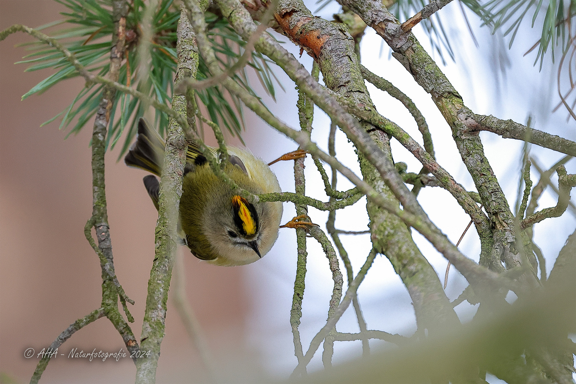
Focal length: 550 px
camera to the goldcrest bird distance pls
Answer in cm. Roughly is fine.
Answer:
Approximately 23 cm
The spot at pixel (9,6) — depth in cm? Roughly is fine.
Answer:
Approximately 28 cm
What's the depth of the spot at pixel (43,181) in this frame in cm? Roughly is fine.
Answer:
Approximately 31 cm
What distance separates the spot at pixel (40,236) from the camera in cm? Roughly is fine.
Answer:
Approximately 30 cm
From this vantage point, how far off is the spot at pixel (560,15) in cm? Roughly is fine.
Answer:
Approximately 12 cm
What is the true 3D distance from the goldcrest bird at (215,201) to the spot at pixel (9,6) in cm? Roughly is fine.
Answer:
Approximately 16 cm
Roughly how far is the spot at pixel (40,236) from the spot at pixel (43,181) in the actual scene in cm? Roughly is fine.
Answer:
Approximately 3 cm
